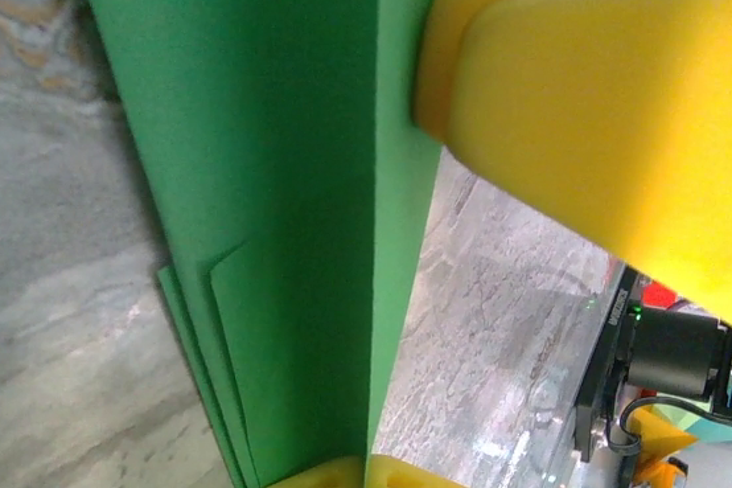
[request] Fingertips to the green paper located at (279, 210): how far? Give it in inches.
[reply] 2.1
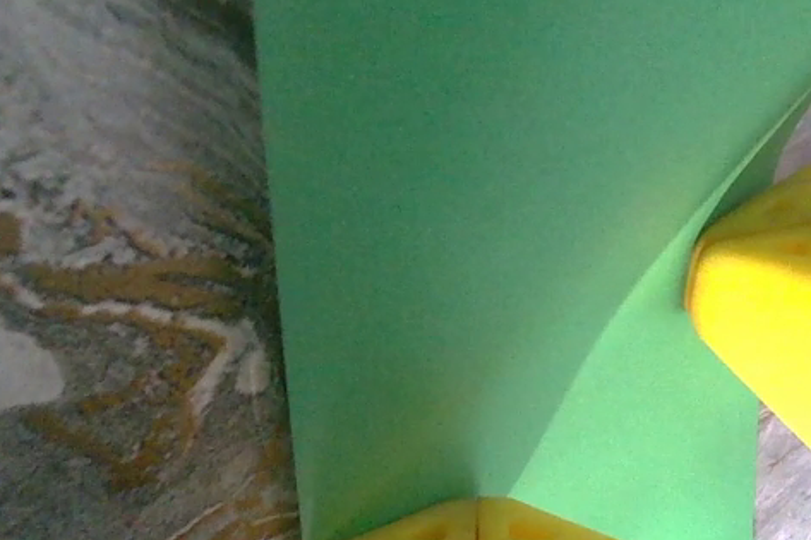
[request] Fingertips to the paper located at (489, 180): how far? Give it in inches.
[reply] 2.0
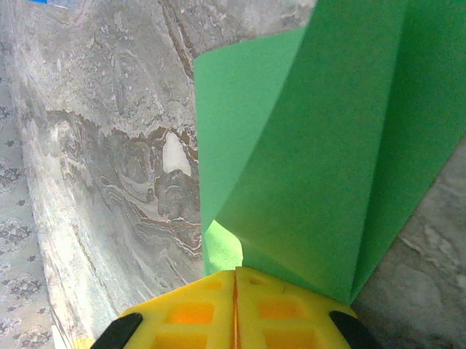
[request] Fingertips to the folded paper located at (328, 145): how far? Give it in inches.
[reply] 2.1
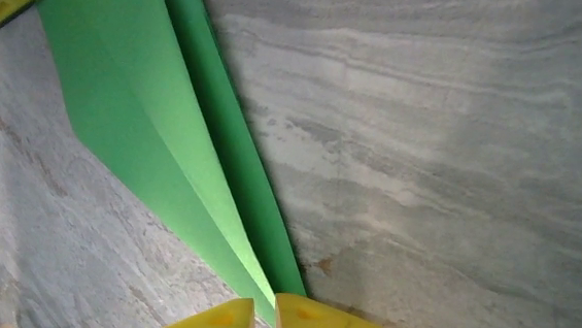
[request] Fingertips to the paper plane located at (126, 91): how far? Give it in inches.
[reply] 3.3
